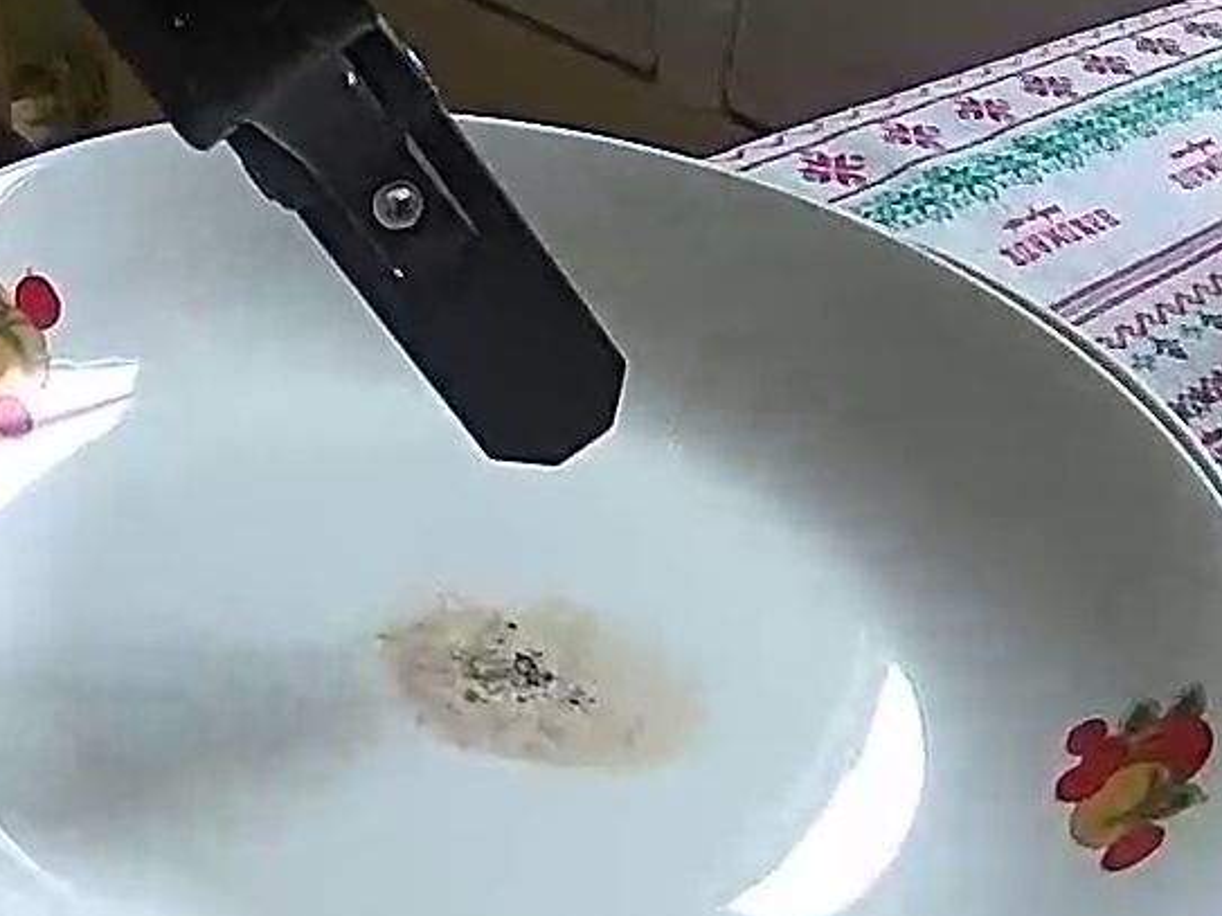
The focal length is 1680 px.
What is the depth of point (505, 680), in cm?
18.5
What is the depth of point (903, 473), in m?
0.212
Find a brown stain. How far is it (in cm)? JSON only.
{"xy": [491, 676], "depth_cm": 18.6}
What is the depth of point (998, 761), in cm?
18.1
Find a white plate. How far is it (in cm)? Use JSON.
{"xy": [79, 667], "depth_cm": 17.7}
